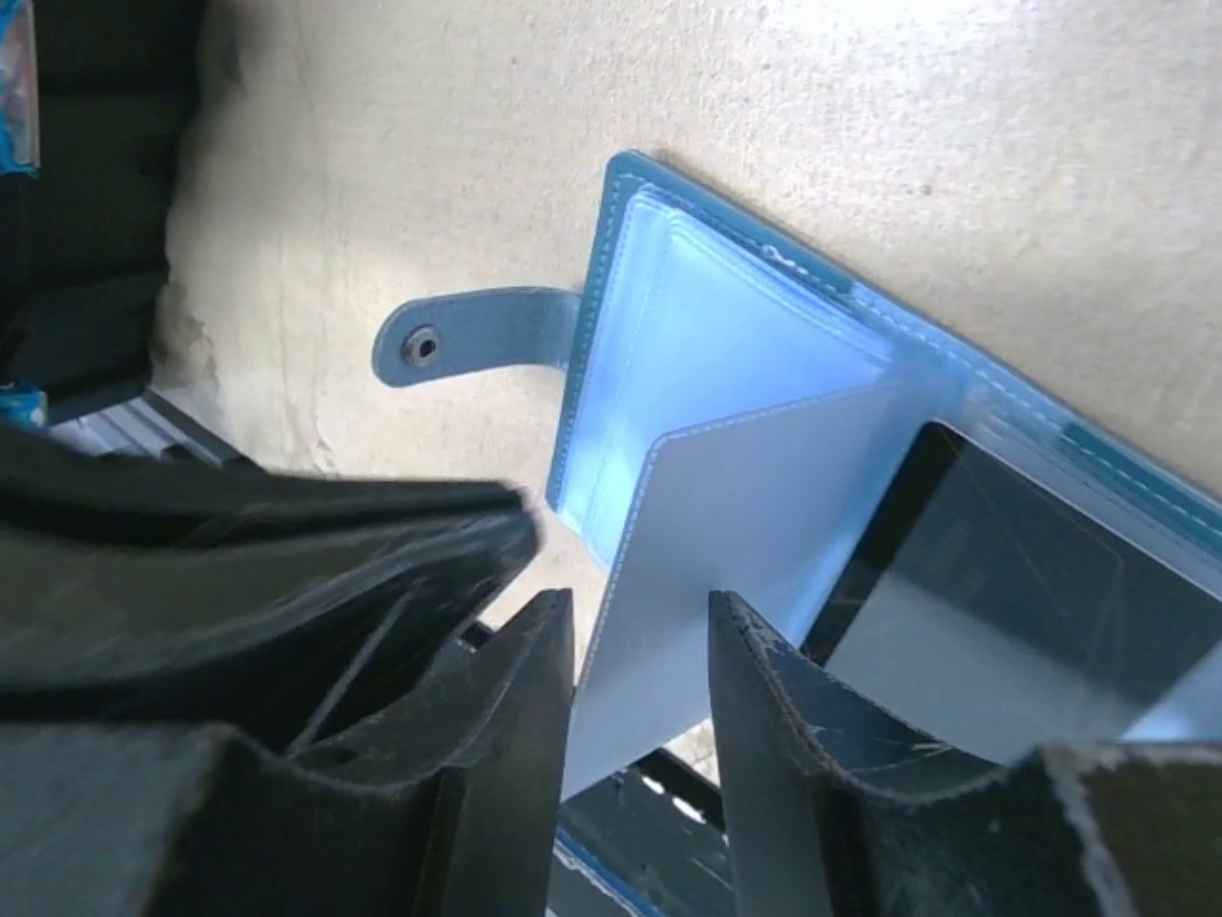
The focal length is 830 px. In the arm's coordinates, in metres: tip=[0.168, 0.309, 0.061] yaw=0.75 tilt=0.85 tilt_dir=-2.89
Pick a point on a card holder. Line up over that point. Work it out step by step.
Card holder: pixel (961, 593)
Going straight down, the gripper lands at: (799, 521)
Offset right in the image ≈ 0.039 m
Offset up in the image ≈ 0.004 m
Image right, in the arm's axes = (cos(yaw), sin(yaw)) = (cos(0.75), sin(0.75)) = (0.732, 0.682)
Image up, in the arm's axes = (-sin(yaw), cos(yaw)) = (-0.682, 0.732)
Move = offset right × image right + offset up × image up = 0.039 × (0.732, 0.682) + 0.004 × (-0.682, 0.732) = (0.026, 0.030) m
New position = tip + move = (0.168, 0.309) + (0.026, 0.030) = (0.194, 0.339) m
Distance to move = √(0.026² + 0.030²) = 0.040 m
Lined up already (within 0.02 m)? 0.040 ≥ 0.02, so no
